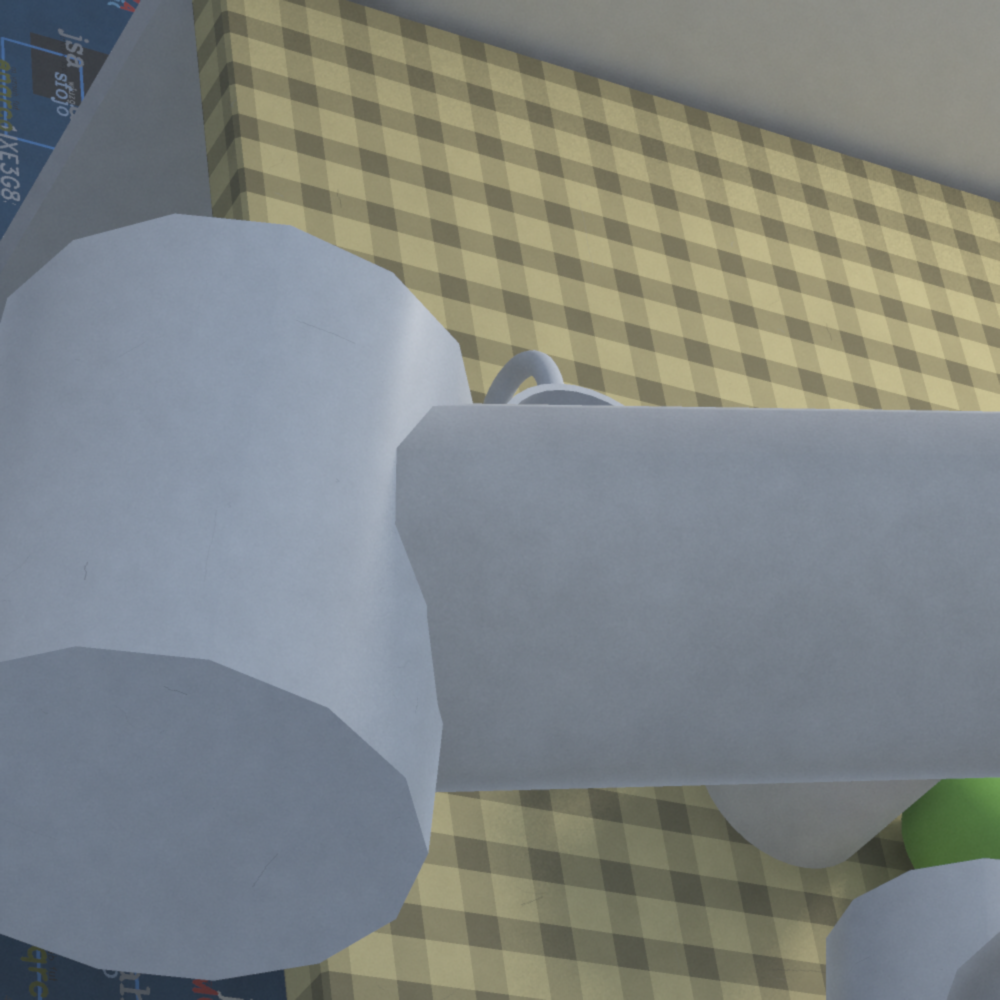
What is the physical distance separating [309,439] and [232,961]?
0.101 meters

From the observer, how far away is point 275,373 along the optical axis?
1.666 ft

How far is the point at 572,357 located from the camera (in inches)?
47.61

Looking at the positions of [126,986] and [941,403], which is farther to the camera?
[126,986]

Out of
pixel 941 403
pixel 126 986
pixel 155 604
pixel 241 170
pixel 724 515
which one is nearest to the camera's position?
pixel 155 604

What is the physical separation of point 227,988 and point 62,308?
4.960ft

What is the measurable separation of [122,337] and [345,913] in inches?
4.39

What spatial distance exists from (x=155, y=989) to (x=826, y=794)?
0.988m

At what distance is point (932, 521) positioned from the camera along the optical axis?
53.9cm

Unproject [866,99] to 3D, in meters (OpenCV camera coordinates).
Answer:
(0.178, -0.195, 1.384)

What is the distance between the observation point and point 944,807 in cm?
109.4

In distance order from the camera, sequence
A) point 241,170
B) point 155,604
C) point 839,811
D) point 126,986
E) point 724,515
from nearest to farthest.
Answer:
1. point 155,604
2. point 724,515
3. point 839,811
4. point 241,170
5. point 126,986

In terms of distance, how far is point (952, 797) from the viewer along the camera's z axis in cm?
109.4

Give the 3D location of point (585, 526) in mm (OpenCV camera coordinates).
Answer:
(16, 5, 518)

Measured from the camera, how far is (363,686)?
48.0 cm

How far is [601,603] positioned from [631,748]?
32 millimetres

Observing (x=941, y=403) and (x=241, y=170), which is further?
(x=941, y=403)

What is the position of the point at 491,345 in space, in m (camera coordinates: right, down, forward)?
(-0.004, -0.065, 1.188)

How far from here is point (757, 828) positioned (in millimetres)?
1088

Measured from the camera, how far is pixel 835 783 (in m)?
1.060

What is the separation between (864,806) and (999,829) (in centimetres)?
5.8

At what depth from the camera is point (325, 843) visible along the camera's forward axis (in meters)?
0.497
